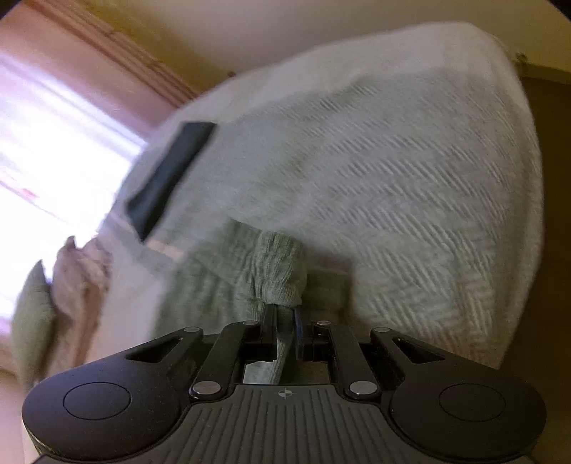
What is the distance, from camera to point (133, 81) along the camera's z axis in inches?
49.73

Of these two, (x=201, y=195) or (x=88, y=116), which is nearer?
(x=201, y=195)

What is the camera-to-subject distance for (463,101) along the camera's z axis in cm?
17.7

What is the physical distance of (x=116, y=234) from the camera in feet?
2.567

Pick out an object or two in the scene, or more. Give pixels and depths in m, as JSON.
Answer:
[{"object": "pale herringbone blanket", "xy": [393, 171], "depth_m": 0.201}]

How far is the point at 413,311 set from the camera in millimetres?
153

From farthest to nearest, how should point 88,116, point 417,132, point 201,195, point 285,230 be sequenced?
point 88,116 > point 201,195 > point 285,230 > point 417,132

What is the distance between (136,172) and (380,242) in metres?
1.059

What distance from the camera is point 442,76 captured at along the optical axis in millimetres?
202

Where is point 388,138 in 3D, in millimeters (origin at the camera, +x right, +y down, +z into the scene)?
(93, -105, 218)

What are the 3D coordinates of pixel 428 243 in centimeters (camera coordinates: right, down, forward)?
(9.4, -0.5, 16.1)

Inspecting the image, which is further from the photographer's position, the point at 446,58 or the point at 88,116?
the point at 88,116

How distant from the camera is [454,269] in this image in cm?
14.4

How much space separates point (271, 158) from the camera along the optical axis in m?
0.335

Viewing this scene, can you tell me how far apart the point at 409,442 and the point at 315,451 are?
0.019 meters

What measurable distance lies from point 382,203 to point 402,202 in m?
0.018

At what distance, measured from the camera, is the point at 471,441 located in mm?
34

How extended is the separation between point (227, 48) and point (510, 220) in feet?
6.126
